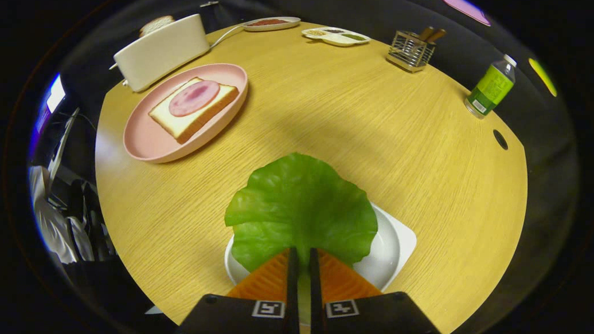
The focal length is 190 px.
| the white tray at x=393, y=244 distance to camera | 143 mm |
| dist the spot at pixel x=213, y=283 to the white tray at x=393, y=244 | 180 mm |
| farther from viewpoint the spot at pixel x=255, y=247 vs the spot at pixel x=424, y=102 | The spot at pixel x=424, y=102 |
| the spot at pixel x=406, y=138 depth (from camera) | 213 mm |
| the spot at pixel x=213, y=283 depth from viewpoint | 135 mm |
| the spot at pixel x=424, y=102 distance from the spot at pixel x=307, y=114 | 211 mm |
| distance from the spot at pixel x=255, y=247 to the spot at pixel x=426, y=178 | 202 mm |
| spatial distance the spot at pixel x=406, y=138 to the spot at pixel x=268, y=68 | 272 mm |
